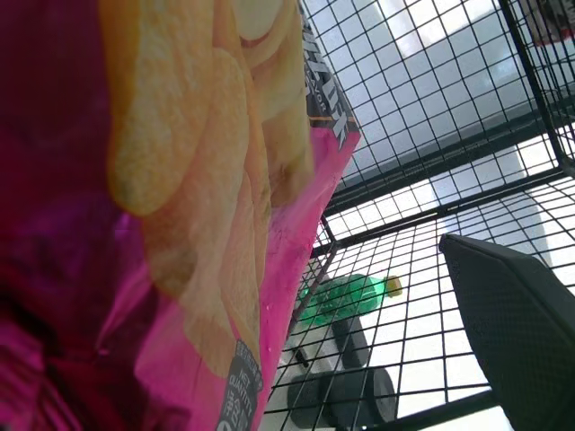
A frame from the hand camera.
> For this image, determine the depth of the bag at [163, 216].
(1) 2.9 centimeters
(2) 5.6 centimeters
(2)
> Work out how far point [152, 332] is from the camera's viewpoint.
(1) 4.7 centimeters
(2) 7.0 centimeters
(2)
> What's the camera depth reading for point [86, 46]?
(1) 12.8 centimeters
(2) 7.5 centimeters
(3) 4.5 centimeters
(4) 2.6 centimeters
(3)
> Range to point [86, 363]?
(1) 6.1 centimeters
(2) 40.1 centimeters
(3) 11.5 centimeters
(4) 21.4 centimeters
(1)
